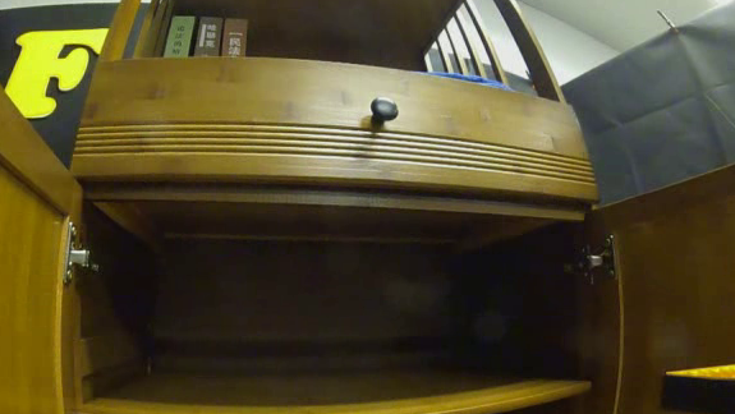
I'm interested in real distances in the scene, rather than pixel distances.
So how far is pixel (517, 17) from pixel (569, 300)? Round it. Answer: My estimate is 50cm.
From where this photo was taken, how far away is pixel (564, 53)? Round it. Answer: That's 191cm.
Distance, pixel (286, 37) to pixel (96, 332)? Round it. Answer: It's about 78cm.
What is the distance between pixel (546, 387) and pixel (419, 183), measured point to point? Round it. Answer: Close to 30cm.
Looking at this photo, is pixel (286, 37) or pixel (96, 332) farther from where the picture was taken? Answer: My answer is pixel (286, 37).
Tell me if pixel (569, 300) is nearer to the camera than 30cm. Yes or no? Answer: No
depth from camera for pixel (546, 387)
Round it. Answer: Its depth is about 39cm.
